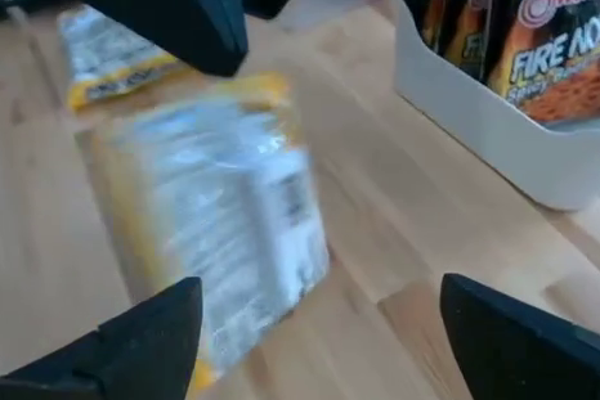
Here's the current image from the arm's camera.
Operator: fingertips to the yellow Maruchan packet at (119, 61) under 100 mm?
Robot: no
